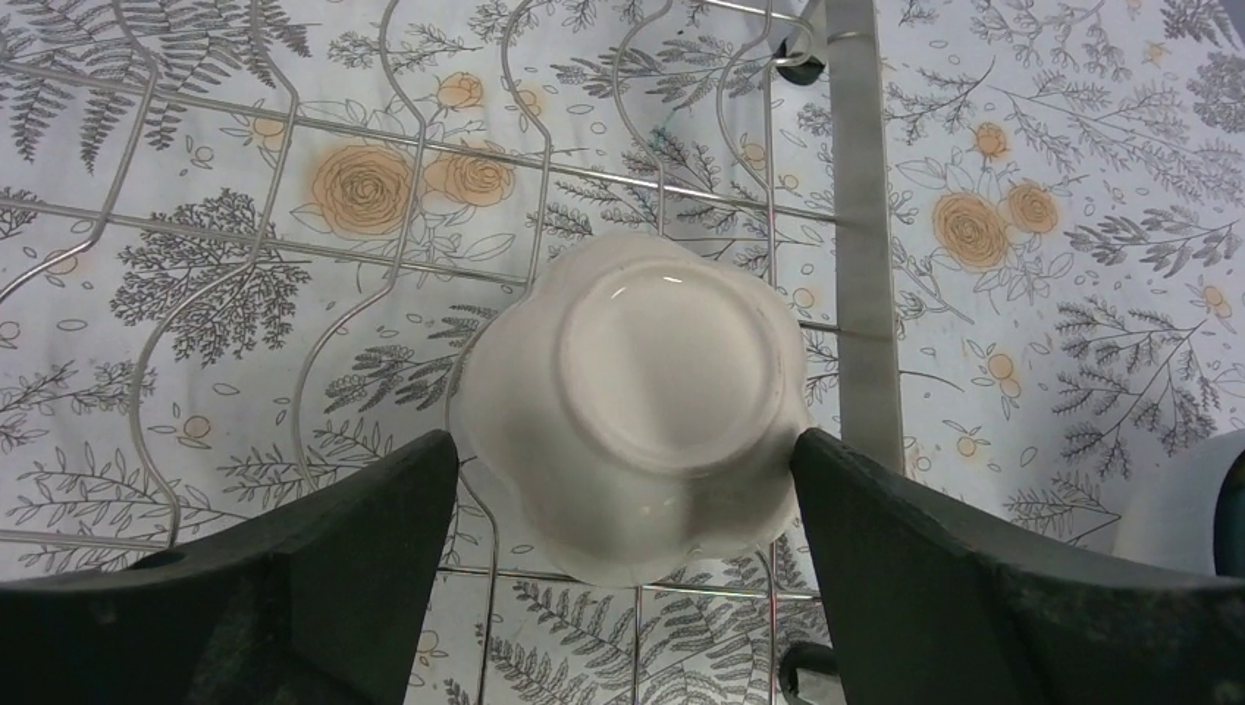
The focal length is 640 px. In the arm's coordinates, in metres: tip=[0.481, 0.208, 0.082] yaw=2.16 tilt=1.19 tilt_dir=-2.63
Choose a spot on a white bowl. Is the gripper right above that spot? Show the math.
White bowl: pixel (633, 407)
Where the gripper would land: (625, 437)
Error right in the picture ≈ -0.002 m
Error up in the picture ≈ 0.002 m
Picture right, in the arm's axes = (cos(yaw), sin(yaw)) = (cos(2.16), sin(2.16)) = (-0.556, 0.831)
Picture up, in the arm's axes = (-sin(yaw), cos(yaw)) = (-0.831, -0.556)
Move = error right · picture right + error up · picture up = -0.002 · (-0.556, 0.831) + 0.002 · (-0.831, -0.556) = (-0.001, -0.003) m
Goal = tip + move = (0.481, 0.208) + (-0.001, -0.003) = (0.480, 0.205) m
Length of the move = √((-0.001)² + (-0.003)²) = 0.003 m
Lined up (within 0.02 m)? 0.003 < 0.02, so yes
